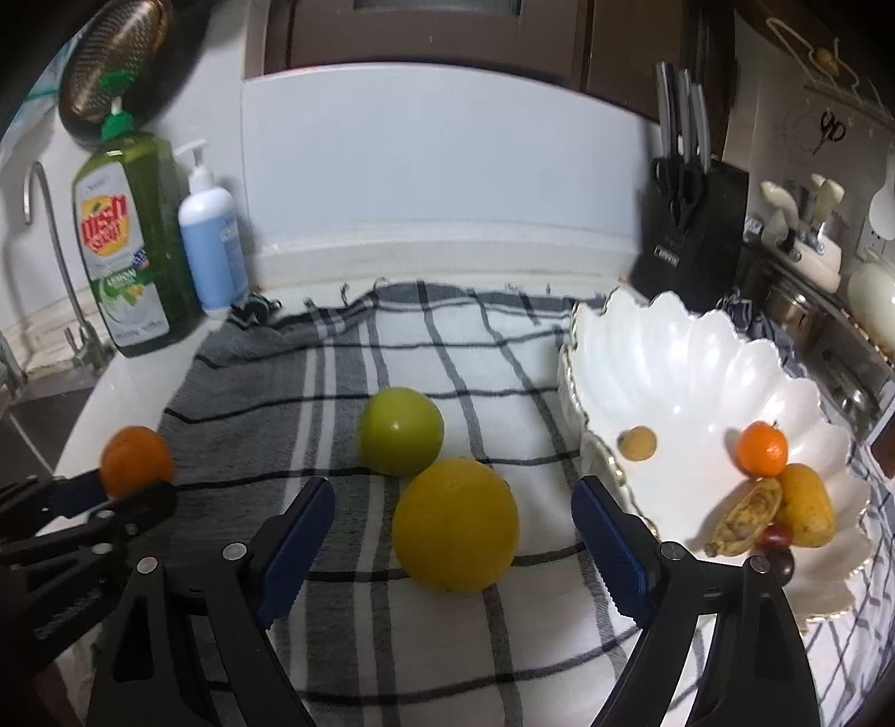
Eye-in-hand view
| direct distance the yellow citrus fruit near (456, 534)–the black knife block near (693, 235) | 43 cm |
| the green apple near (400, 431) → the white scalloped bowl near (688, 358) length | 25 cm |
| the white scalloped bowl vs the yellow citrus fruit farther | the white scalloped bowl |
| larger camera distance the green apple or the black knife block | the black knife block |
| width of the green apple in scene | 4 cm |
